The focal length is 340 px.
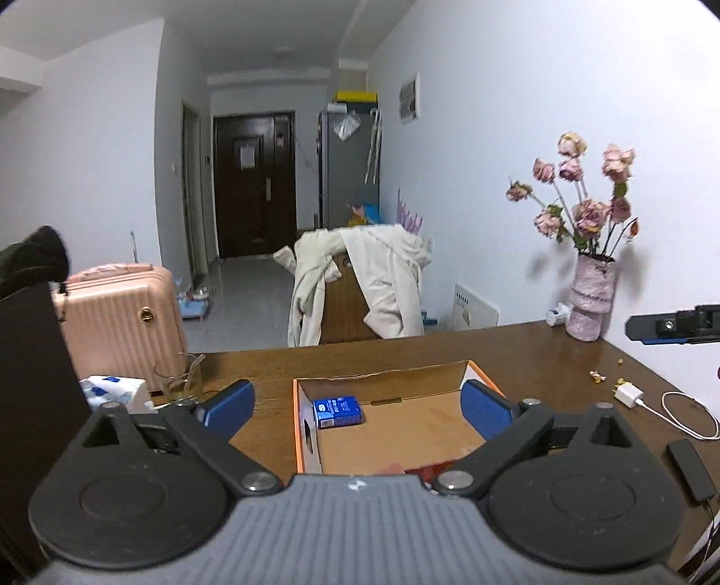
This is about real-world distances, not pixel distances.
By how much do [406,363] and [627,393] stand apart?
506 millimetres

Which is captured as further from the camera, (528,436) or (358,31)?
(358,31)

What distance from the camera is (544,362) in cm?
71.2

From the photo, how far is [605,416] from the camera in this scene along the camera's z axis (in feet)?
0.251

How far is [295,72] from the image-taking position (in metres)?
3.654

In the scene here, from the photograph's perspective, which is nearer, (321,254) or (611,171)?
(611,171)

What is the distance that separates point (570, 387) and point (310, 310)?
935 millimetres

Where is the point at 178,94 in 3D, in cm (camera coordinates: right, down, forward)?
(-175.8, -202.1, 248.4)

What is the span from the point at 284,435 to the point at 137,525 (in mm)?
516

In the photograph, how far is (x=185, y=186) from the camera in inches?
128.88

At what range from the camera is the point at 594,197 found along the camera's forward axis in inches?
31.27

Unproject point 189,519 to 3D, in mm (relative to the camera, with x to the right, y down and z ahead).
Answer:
(-29, 38, 43)

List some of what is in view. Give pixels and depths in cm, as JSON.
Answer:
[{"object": "pink suitcase", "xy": [117, 319], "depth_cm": 49.6}, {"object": "grey cabinet", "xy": [349, 166], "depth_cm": 295.0}, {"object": "wooden chair", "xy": [349, 306], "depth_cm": 131.8}, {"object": "brown wooden table", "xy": [518, 356], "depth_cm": 74.3}, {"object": "pale grey tiled floor", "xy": [252, 292], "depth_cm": 332.2}, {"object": "cream coat", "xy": [383, 270], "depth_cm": 129.6}]

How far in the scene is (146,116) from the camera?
1.980 m

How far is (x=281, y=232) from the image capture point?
468.5cm

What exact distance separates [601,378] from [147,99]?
3156mm

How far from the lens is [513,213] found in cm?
123.0

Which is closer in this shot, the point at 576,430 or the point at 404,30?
the point at 576,430
